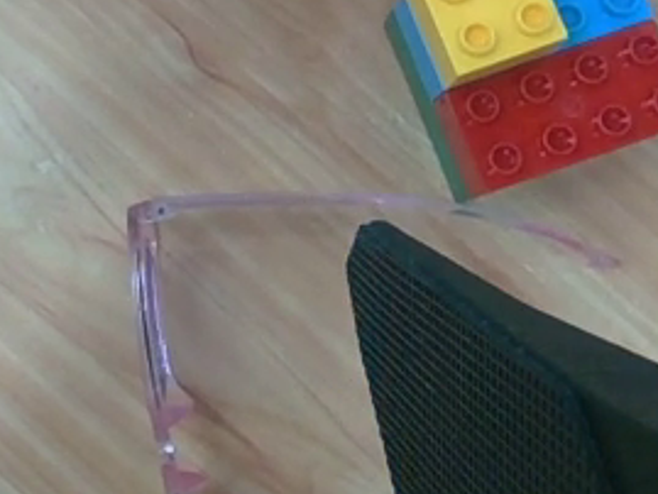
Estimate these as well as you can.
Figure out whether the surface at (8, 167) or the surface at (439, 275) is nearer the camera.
the surface at (439, 275)

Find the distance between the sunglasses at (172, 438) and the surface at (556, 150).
5.4 in

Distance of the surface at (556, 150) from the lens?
12.6 in

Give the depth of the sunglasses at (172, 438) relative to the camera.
12.2 in

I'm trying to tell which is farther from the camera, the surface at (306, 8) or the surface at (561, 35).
the surface at (306, 8)

